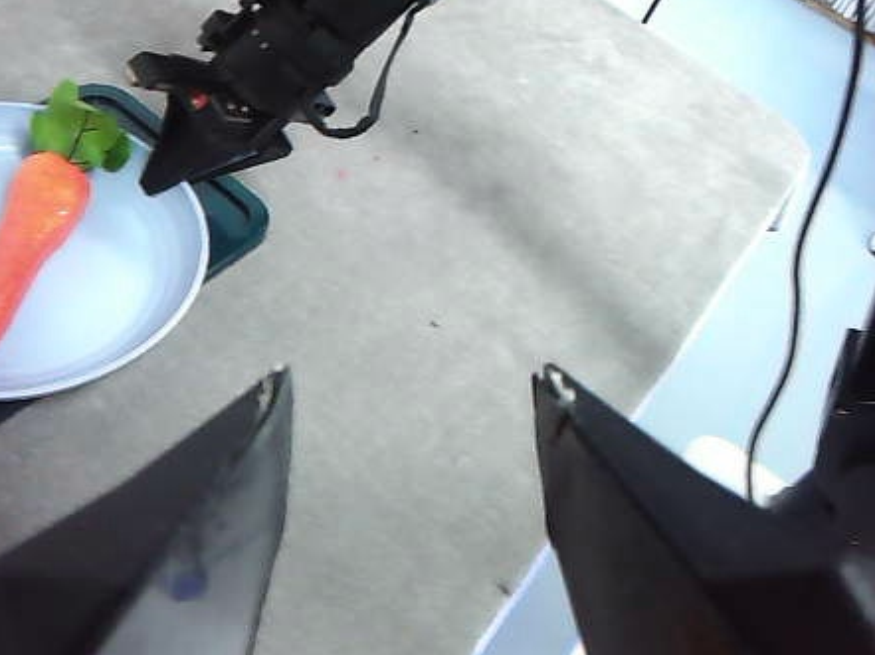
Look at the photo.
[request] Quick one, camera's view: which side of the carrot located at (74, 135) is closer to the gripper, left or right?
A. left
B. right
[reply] B
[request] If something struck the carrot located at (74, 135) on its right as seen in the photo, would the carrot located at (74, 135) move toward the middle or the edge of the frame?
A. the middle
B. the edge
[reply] B
